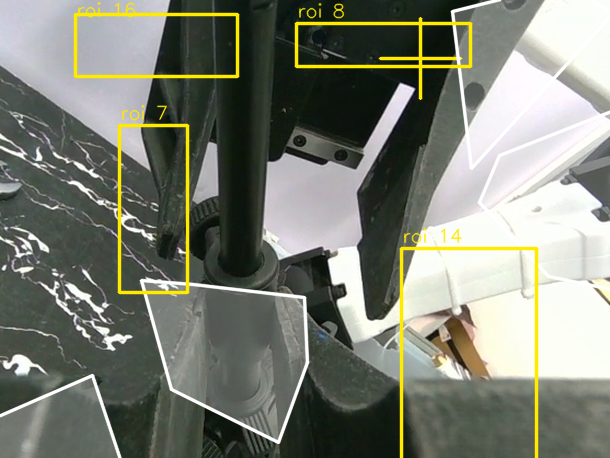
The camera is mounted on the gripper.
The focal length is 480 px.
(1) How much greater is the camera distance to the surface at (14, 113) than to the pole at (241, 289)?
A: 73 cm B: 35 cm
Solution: B
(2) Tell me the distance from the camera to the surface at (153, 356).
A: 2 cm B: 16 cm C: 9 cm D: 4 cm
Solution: C
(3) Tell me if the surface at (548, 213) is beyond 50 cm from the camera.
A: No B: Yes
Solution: A
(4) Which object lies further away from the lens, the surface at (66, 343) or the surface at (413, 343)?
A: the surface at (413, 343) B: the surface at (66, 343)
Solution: A
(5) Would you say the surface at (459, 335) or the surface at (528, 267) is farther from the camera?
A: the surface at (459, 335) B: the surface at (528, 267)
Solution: A
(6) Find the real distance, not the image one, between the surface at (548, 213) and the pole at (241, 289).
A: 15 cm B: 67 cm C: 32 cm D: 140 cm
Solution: C
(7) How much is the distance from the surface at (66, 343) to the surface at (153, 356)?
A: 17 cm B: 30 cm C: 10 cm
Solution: B
